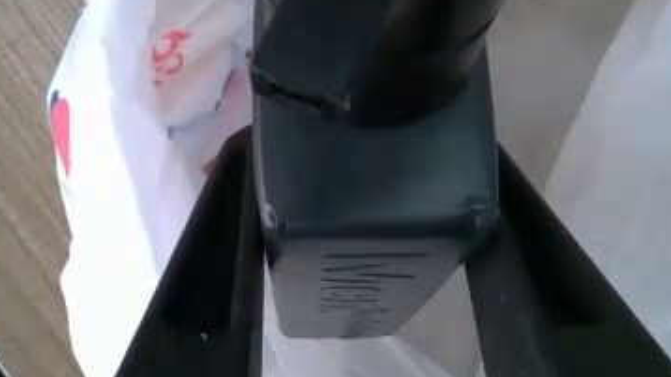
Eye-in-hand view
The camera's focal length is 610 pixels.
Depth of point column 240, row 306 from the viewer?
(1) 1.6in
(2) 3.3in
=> (2) 3.3in
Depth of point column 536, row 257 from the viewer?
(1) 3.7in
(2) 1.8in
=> (1) 3.7in
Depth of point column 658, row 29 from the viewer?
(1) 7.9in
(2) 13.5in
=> (1) 7.9in
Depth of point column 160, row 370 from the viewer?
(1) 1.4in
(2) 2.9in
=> (2) 2.9in
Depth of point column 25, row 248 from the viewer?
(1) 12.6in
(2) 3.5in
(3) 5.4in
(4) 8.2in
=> (4) 8.2in
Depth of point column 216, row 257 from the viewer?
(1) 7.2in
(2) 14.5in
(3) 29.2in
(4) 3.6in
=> (4) 3.6in
